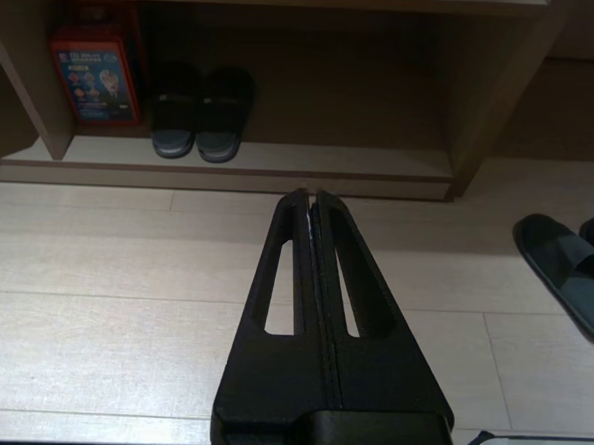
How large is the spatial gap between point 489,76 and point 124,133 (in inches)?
27.52

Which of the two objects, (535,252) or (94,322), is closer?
(94,322)

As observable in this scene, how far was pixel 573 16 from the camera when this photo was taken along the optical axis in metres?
1.149

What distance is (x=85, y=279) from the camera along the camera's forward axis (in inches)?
30.83

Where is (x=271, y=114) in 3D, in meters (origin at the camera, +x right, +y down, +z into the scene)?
(-0.056, -0.236, 0.962)

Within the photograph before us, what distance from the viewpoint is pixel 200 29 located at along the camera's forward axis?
111.9 cm

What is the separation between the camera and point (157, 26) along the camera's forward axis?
1.114 meters

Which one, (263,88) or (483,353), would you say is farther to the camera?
(263,88)

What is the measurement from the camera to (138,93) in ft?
2.899

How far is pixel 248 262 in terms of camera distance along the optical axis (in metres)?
0.834

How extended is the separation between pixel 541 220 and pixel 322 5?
0.621m

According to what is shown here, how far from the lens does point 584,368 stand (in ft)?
2.509

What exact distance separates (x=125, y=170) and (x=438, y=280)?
2.115 feet

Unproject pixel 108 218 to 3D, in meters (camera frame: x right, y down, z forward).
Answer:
(-0.377, -0.008, 0.862)

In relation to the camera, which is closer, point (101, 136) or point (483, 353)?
point (483, 353)

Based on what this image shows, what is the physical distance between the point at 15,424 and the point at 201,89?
27.94 inches

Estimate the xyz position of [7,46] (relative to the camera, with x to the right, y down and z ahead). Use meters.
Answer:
(-0.448, -0.273, 0.651)

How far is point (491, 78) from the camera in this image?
2.489 ft

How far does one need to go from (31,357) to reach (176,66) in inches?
26.13

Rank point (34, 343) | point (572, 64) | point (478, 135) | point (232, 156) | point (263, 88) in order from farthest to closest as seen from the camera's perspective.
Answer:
1. point (572, 64)
2. point (263, 88)
3. point (232, 156)
4. point (478, 135)
5. point (34, 343)

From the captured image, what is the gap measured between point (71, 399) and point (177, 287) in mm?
243

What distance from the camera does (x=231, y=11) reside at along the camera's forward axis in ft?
3.648

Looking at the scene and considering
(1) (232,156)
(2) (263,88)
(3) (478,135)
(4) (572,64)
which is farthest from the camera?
(4) (572,64)
